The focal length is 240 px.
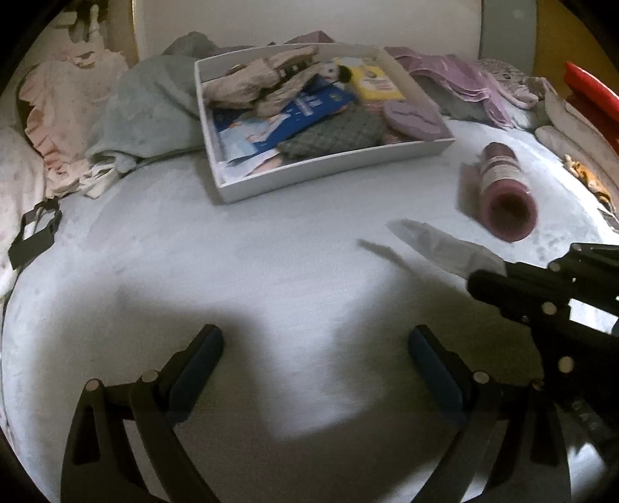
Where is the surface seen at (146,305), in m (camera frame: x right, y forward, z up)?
(-0.108, 0.122, -0.029)

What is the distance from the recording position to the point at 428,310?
120mm

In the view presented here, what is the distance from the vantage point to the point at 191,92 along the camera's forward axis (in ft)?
0.695

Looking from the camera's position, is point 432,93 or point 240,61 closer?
point 240,61

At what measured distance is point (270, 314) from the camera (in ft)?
0.398

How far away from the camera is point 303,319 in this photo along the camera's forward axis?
120 millimetres

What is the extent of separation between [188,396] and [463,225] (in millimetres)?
209

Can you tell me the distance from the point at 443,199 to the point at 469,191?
0.150 feet

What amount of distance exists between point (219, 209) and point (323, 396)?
0.155 metres

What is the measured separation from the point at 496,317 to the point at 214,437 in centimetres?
16.9

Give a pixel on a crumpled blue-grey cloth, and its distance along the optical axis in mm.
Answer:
(155,112), 205 mm

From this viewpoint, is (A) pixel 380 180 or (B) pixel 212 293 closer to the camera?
(B) pixel 212 293

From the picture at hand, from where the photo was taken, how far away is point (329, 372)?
102 mm

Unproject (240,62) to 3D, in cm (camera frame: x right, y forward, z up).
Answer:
(-9.2, 20.8, 24.4)

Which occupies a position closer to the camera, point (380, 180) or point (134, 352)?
point (134, 352)

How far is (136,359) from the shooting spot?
3.91 inches

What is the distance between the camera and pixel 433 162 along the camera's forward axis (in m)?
0.234

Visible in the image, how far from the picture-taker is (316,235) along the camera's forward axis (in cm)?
15.7
